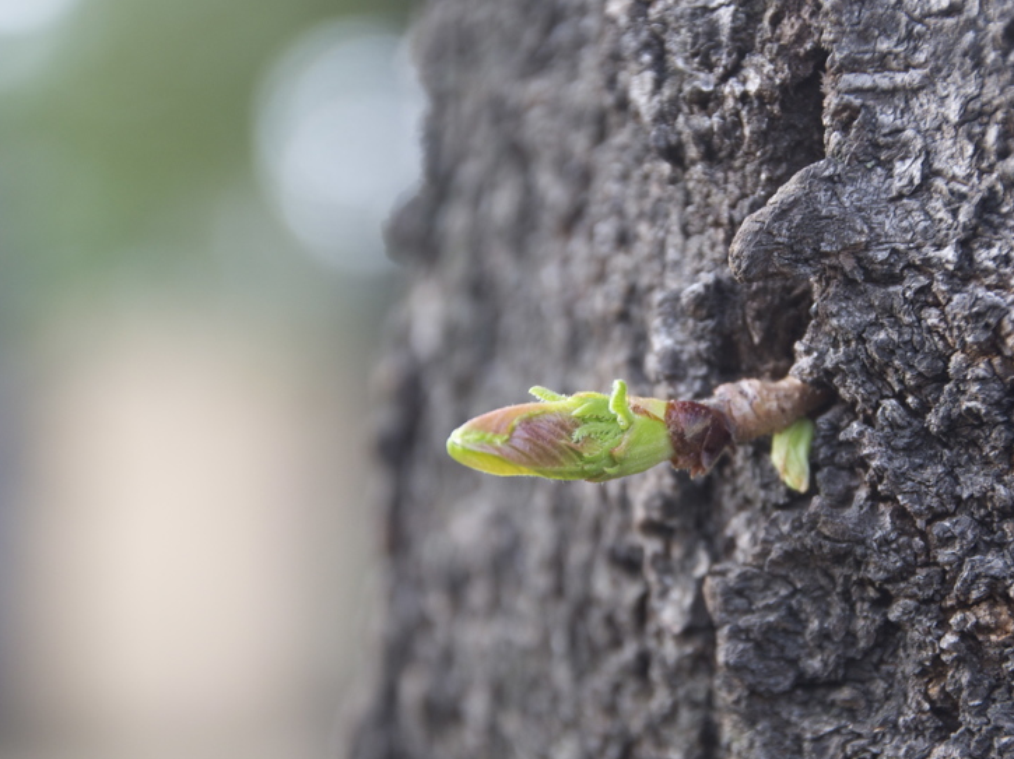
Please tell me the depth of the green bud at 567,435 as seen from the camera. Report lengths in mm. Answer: 55 mm
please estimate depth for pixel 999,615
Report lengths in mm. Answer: 58 mm
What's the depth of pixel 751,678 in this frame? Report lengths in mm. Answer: 66 mm
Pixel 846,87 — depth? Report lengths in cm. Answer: 5.9 cm
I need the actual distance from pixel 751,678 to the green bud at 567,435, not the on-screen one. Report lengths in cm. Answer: 2.2 cm
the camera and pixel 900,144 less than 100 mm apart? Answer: Yes
